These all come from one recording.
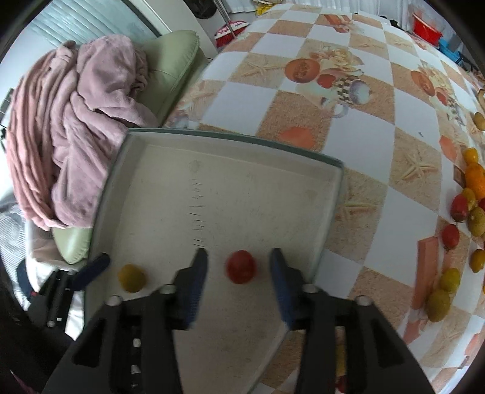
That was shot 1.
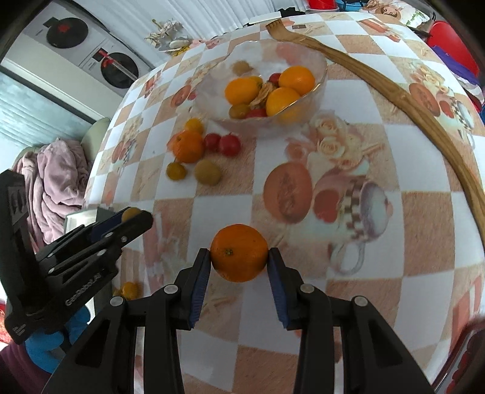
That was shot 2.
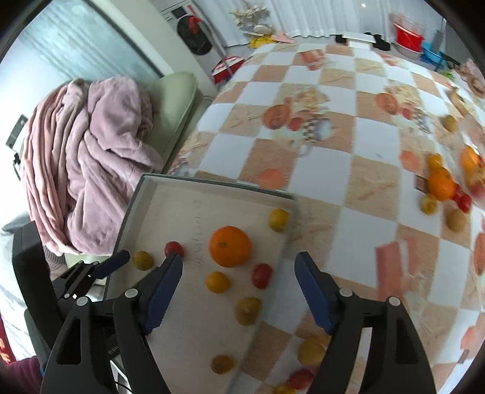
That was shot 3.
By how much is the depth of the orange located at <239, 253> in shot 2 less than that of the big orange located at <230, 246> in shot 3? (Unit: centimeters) 4.9
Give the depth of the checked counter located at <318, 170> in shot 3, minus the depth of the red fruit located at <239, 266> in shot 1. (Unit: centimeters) 6.4
